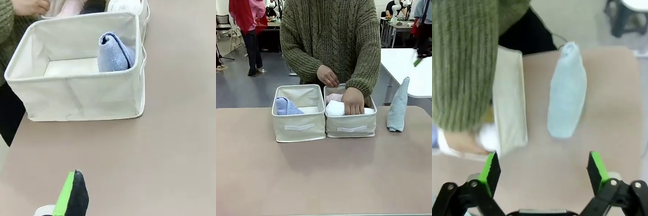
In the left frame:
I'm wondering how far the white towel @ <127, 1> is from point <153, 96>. ~27.1 cm
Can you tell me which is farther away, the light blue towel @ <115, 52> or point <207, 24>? point <207, 24>
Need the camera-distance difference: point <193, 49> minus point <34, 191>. ~18.5 cm
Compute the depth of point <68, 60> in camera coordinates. ~73.2 cm
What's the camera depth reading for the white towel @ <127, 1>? ~66.1 cm
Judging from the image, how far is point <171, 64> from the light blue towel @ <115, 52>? ~24.0 cm
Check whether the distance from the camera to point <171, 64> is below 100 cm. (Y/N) Y
